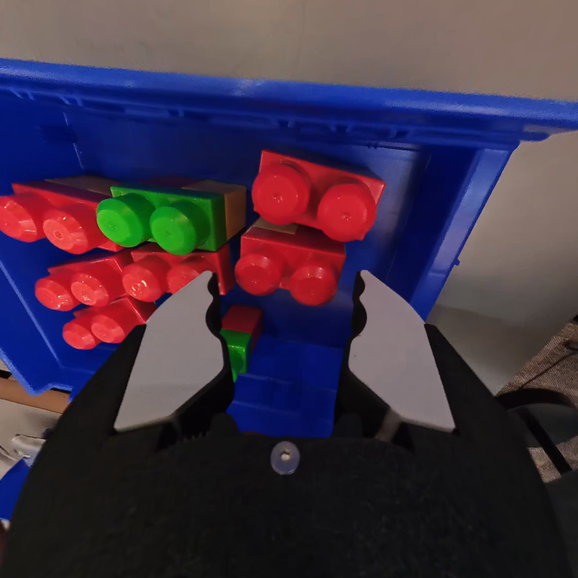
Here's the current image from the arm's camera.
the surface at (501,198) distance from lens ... 16 cm
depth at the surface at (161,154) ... 18 cm
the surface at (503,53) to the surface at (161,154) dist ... 22 cm
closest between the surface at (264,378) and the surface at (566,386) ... the surface at (264,378)
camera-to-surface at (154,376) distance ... 7 cm
